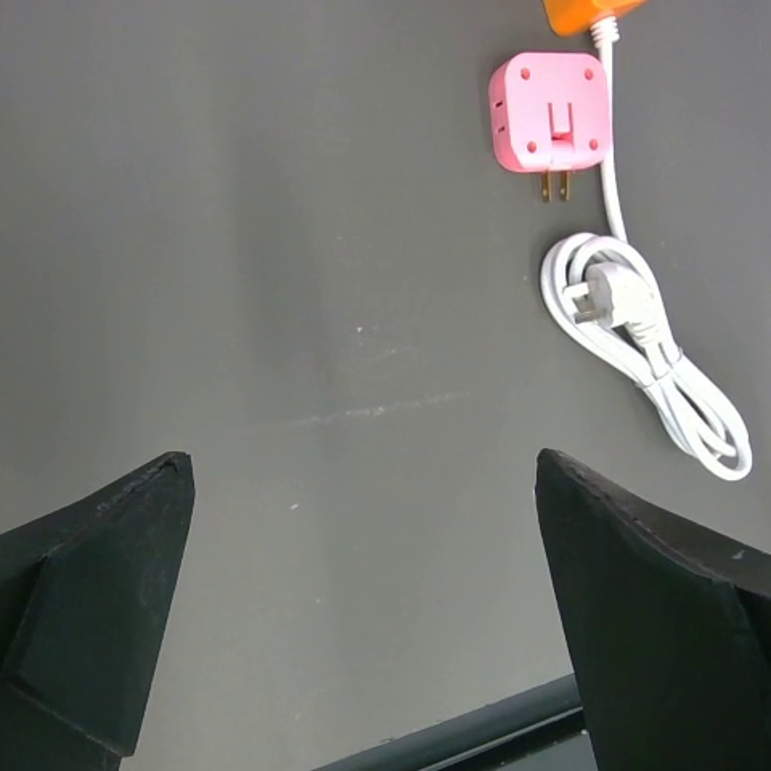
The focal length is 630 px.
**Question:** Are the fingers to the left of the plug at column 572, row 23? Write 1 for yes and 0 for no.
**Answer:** 1

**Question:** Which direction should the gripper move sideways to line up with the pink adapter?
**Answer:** right

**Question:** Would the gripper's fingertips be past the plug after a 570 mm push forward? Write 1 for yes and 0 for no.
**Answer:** 1

